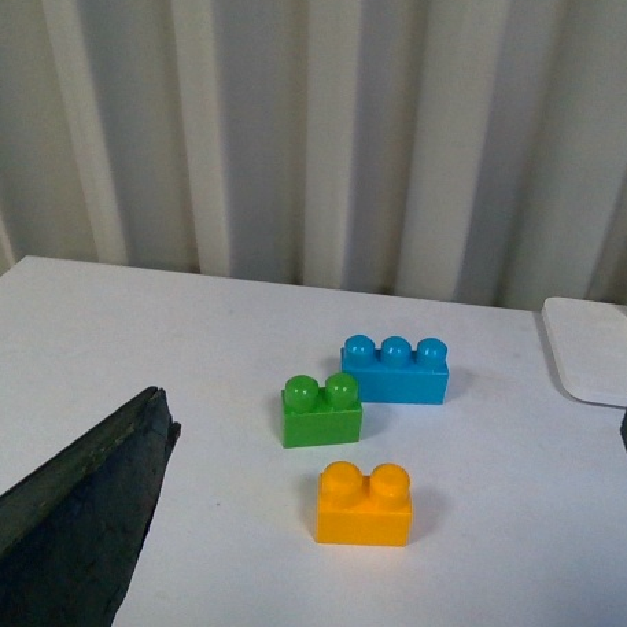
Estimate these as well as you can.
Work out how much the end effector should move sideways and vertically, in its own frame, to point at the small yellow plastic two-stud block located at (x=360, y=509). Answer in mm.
right: 6, down: 229
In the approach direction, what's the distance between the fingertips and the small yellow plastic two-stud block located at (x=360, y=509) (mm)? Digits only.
169
